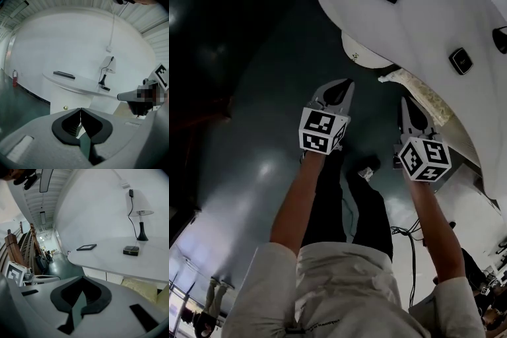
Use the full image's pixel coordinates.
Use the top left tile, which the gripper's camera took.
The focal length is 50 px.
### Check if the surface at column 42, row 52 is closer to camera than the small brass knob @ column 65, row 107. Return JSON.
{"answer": false}

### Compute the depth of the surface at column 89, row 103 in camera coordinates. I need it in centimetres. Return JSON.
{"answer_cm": 35.6}

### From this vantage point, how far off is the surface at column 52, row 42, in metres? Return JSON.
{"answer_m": 0.621}

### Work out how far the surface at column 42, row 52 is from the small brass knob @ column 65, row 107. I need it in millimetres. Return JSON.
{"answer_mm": 1049}

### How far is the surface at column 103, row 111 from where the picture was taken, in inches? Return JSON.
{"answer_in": 34.9}

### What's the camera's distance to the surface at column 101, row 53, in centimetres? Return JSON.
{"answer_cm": 70.7}

